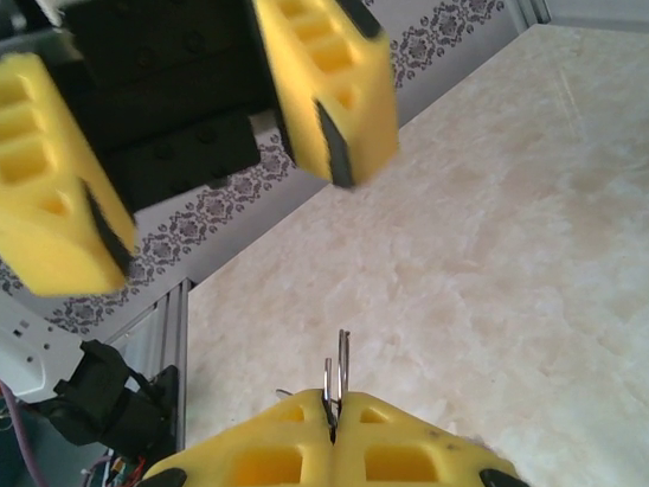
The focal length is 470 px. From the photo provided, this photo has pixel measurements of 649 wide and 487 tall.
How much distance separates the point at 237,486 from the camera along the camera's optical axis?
0.067 meters

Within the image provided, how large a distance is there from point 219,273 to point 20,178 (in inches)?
26.46

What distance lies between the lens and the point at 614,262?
36.0 cm

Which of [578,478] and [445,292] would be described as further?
[445,292]

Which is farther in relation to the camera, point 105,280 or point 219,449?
point 105,280

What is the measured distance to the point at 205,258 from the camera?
2.678ft

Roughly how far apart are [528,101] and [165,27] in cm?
54.7

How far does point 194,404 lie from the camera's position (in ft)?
1.833

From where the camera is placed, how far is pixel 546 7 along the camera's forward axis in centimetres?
72.1

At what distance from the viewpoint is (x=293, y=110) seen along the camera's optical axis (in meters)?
0.139

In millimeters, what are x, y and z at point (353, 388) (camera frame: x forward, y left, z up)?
(433, -27, -134)

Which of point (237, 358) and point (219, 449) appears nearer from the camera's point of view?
point (219, 449)

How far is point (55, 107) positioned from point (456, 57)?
759 mm

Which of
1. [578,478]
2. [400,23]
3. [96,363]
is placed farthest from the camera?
[400,23]

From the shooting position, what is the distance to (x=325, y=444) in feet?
0.229

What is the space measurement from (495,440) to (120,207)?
0.980ft

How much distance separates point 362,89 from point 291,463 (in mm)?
81

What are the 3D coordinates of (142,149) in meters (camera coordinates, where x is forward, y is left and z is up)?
(0.158, 0.062, 0.032)

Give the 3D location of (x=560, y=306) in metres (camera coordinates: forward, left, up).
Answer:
(0.363, -0.187, -0.050)

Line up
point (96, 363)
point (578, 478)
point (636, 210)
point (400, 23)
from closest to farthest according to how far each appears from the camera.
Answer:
point (578, 478) → point (636, 210) → point (96, 363) → point (400, 23)

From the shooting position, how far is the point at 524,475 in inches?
11.69

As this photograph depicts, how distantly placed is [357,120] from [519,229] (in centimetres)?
38.5

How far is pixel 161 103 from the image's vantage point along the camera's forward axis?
156 millimetres
